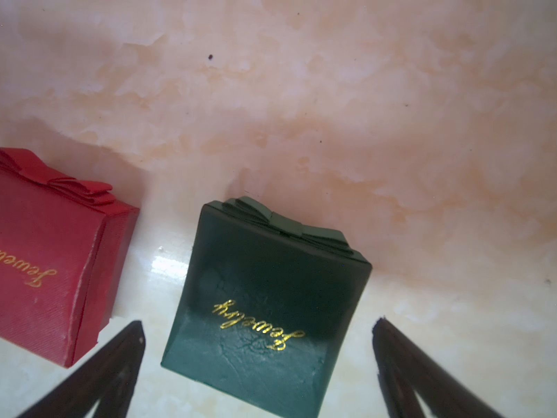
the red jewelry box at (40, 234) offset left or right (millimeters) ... 111 to the left
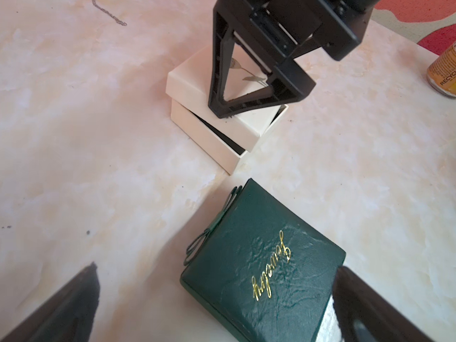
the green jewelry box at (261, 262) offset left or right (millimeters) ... 29 to the right
